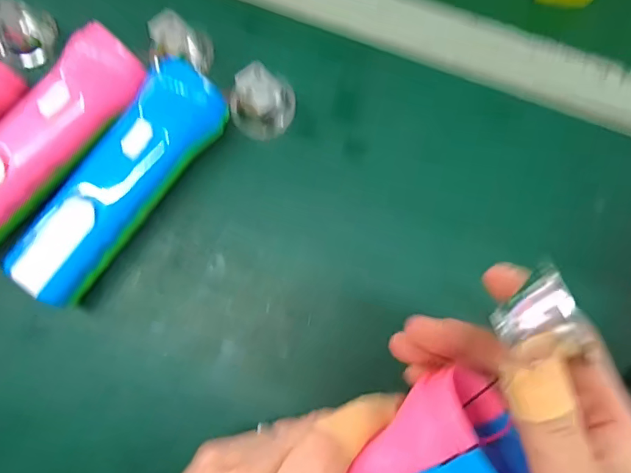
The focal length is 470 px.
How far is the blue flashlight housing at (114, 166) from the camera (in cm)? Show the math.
Endpoints: (206, 75), (33, 298)
True size ~ 17.3 cm
Size in the image = sqrt((206 - 33)**2 + (298 - 75)**2) = 282 px
Distance = focal length * true size / size in the image = 470 * 17.3 / 282 = 28.8 cm
